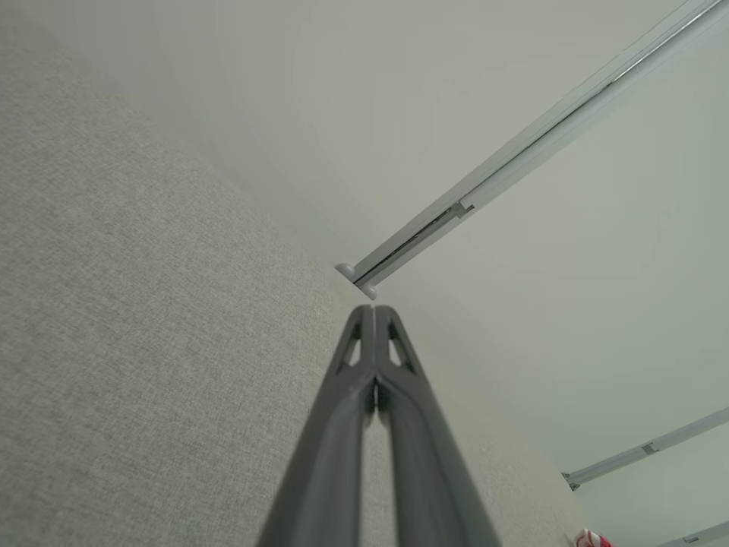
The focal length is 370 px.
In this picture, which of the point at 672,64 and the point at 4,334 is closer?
the point at 4,334

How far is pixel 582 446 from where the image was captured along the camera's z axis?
3.493 feet

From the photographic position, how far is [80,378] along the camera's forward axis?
15.3 cm

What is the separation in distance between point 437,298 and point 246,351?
0.621 m

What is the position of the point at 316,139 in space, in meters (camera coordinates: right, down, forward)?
(-0.081, -0.226, 0.640)

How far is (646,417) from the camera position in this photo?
0.995m

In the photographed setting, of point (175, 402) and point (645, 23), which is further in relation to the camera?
point (645, 23)

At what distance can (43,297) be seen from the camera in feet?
0.532

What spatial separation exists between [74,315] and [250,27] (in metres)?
0.547

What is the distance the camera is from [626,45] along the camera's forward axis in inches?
21.94

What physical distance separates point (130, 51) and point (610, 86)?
0.760 m

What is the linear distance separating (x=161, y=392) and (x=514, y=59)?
2.125ft

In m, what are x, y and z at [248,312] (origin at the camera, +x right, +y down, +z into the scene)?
(-0.078, 0.027, 0.252)

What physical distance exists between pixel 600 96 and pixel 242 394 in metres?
0.707

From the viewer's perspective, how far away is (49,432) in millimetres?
134

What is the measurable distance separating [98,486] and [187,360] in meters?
0.069

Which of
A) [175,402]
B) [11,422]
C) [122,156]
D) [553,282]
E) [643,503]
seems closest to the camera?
[11,422]

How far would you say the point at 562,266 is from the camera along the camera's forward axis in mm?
758

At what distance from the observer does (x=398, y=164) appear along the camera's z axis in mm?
660

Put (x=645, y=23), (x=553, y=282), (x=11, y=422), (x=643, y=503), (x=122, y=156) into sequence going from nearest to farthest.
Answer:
(x=11, y=422) < (x=122, y=156) < (x=645, y=23) < (x=553, y=282) < (x=643, y=503)

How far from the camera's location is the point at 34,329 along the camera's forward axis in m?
0.152

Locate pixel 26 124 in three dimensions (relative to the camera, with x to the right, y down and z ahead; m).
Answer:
(-0.197, -0.087, 0.219)
